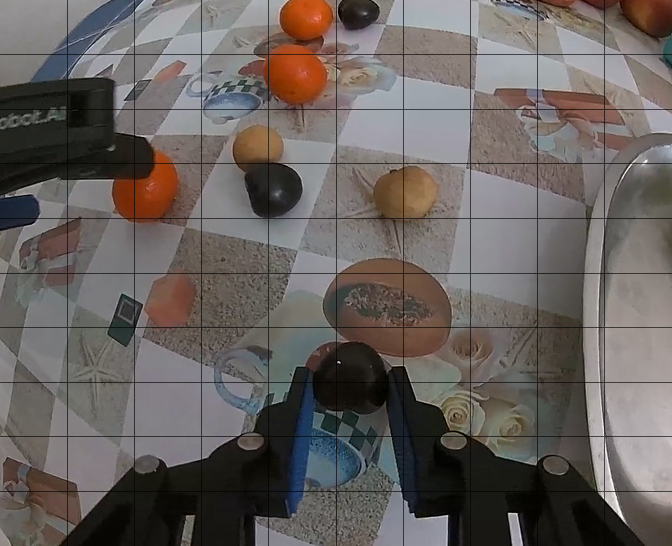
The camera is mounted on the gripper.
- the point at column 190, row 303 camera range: 15.4 cm
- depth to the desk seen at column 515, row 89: 16.6 cm
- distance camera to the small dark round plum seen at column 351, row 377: 10.8 cm
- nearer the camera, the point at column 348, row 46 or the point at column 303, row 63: the point at column 303, row 63
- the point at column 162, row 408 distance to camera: 14.0 cm
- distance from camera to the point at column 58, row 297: 17.3 cm
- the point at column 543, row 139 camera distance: 15.3 cm
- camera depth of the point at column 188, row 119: 19.9 cm
